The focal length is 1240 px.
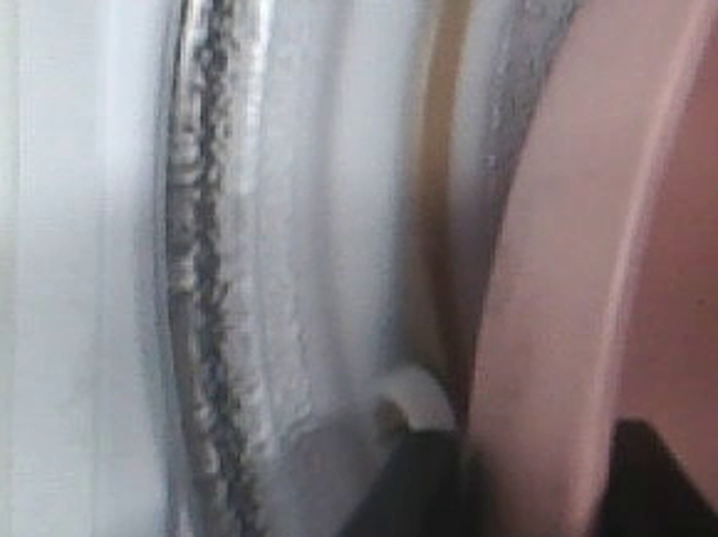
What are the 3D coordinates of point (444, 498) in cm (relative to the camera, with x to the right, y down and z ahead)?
(0.7, 1.9, 10.3)

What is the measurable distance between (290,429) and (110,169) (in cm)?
3.5

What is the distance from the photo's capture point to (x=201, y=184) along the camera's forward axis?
5.16 inches

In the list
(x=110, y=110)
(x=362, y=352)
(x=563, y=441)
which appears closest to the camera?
(x=563, y=441)

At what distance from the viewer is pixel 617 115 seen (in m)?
0.105

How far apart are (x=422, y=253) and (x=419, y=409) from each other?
0.063 feet

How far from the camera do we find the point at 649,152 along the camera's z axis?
3.83 inches

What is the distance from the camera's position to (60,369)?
0.442 ft

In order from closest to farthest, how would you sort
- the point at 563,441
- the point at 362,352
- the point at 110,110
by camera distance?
the point at 563,441 → the point at 110,110 → the point at 362,352

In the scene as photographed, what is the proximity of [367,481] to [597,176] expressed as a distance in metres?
0.032

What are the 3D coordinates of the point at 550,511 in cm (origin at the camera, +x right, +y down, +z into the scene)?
(1.6, 2.0, 10.3)

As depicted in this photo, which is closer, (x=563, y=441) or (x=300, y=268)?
(x=563, y=441)

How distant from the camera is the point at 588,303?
10.2cm

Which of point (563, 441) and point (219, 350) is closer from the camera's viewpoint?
point (563, 441)

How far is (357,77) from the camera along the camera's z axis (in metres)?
0.144

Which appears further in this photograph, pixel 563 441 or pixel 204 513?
pixel 204 513

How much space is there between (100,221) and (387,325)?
0.039 m

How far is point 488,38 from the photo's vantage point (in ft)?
0.509

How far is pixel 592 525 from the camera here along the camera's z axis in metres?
0.102

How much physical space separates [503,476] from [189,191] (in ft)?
0.149

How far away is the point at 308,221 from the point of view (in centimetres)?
14.0

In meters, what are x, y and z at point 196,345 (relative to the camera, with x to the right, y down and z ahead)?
(-0.017, 0.008, 0.134)
